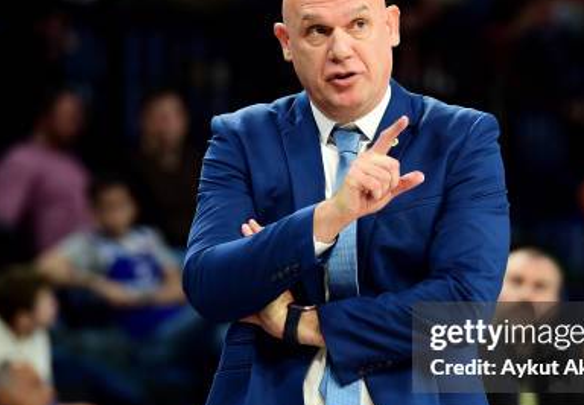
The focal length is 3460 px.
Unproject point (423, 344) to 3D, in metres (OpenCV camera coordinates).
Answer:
(0.26, 0.28, 6.73)

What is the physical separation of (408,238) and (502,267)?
0.25 meters

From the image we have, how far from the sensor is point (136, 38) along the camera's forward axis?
20757 mm

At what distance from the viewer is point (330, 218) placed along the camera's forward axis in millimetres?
6523

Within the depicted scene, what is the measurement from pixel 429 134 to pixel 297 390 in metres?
0.68

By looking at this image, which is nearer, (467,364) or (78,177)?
(467,364)

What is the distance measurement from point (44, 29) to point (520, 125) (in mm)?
4659

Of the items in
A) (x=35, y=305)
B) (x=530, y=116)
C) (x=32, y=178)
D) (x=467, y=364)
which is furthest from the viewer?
(x=530, y=116)

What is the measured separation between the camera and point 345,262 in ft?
22.6

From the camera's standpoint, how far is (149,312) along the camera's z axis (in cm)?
1835

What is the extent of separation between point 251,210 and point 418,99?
0.45 metres

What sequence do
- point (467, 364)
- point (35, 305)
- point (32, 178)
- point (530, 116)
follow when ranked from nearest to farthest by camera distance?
point (467, 364)
point (35, 305)
point (32, 178)
point (530, 116)

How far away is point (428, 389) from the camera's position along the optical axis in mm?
6701

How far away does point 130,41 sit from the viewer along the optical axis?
2074 centimetres

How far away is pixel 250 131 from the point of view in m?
7.20

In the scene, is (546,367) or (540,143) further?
(540,143)

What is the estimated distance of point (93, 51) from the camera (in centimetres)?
2068

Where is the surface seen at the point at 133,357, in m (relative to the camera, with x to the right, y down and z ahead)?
(-0.81, 0.79, 17.67)

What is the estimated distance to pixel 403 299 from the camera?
6.75 meters

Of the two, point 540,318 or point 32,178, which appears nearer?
point 540,318

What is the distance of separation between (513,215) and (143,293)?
4.72 meters

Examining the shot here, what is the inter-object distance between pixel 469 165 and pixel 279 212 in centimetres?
41

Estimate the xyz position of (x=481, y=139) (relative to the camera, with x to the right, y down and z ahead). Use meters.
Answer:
(0.39, -0.13, 7.06)
